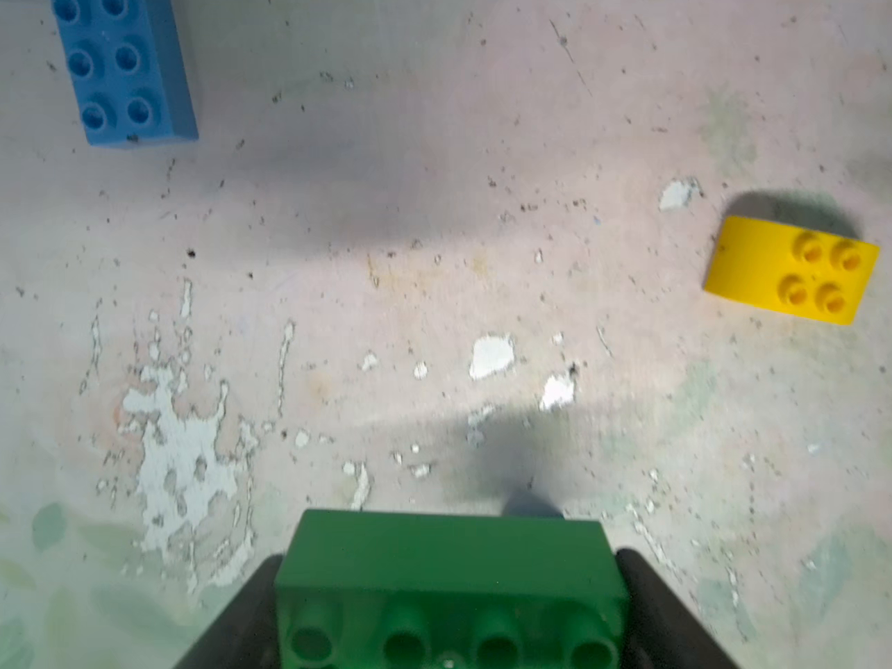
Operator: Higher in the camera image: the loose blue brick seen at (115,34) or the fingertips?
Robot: the loose blue brick seen at (115,34)
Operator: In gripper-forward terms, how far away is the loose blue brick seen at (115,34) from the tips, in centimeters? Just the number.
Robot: 12.3
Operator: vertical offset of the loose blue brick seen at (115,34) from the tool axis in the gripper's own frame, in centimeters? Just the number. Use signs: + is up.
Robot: 9.0
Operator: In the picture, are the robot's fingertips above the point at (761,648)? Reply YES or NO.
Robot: YES
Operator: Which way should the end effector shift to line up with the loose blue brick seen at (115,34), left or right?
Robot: left
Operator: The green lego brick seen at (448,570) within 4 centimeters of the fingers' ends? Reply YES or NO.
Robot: YES
